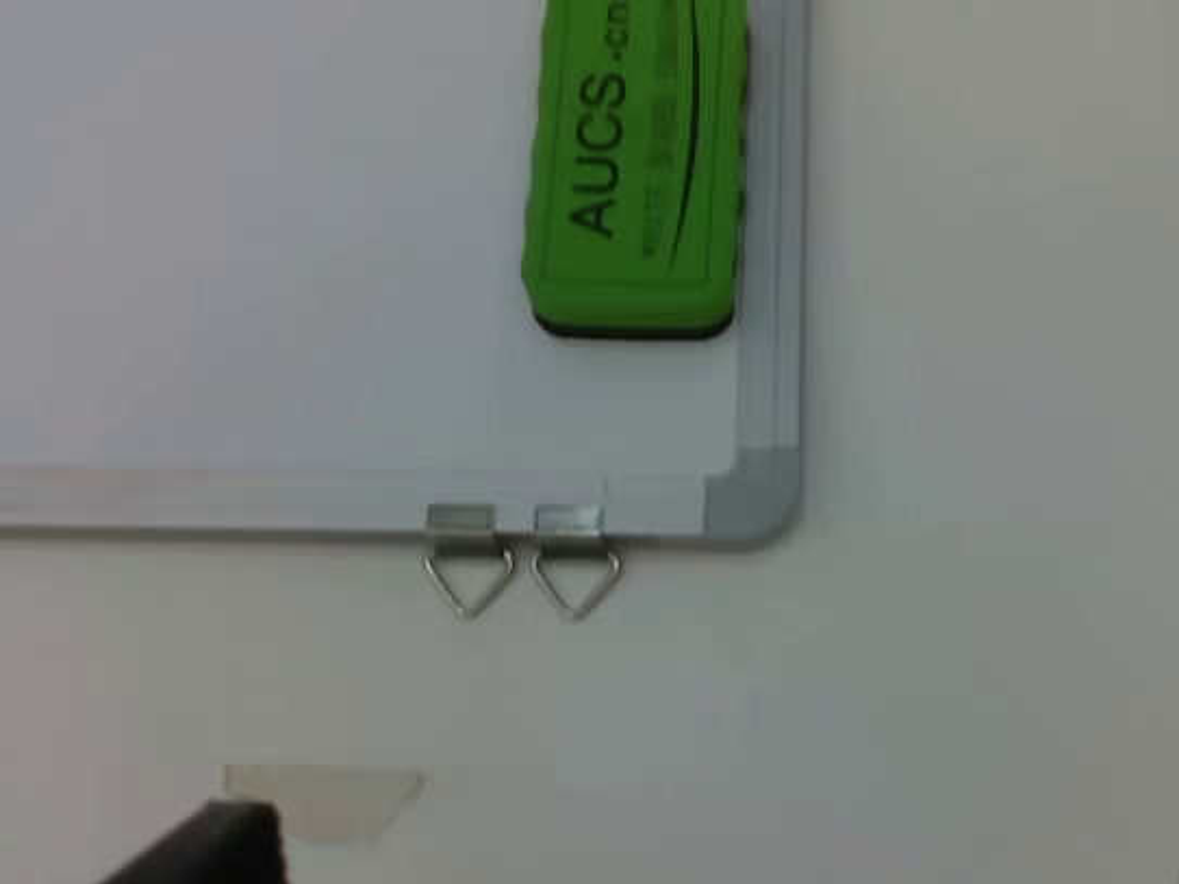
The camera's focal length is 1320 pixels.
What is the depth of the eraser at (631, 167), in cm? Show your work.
Real size ~ 5.9 cm
Opposite edges: (533, 162), (743, 173)
Size in the image = sqrt((743 - 533)**2 + (173 - 162)**2) = 210 px
Distance from the camera = focal length * real size / size in the image = 1320 * 5.9 / 210 = 37.1 cm
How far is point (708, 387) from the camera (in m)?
0.373
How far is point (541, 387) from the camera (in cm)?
37.6
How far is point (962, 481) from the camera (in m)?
0.369
